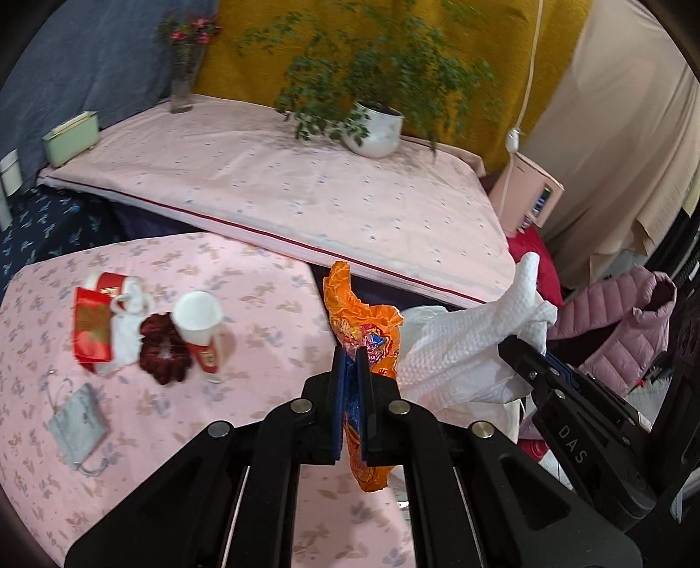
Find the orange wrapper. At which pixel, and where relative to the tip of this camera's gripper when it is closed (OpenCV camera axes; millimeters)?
(365, 323), offset (8, -15, 2)

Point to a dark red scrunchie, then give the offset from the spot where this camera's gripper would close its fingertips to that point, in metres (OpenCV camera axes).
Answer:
[164, 354], offset (-0.207, 0.044, 0.109)

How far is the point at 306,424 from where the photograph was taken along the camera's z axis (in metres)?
0.071

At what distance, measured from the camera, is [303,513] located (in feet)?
0.628

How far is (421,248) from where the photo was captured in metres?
0.455

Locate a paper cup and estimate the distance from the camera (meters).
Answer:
[199, 323], 0.215 meters

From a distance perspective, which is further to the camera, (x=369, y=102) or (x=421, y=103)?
(x=369, y=102)

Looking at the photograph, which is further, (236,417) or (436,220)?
(436,220)

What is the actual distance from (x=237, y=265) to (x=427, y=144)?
2.613 feet

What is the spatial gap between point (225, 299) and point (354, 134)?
51.9cm

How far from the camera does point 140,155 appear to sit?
1.514 ft

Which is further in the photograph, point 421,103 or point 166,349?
point 421,103

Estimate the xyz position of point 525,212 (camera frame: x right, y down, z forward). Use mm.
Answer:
(527, -215, 671)

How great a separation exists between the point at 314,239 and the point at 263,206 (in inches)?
4.15

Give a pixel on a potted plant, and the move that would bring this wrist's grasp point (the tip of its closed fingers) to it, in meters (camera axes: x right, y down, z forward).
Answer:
(376, 127), offset (0.065, -0.427, 0.462)

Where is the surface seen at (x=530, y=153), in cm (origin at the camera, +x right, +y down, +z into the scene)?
(61.6, -44.7, 68.9)

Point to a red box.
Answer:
(92, 328)

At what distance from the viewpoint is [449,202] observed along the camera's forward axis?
626 millimetres

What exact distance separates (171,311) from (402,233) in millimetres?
395

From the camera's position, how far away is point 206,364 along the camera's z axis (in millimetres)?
234

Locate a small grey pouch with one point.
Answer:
(79, 424)

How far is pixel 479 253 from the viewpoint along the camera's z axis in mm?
510

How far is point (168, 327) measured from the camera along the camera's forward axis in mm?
254
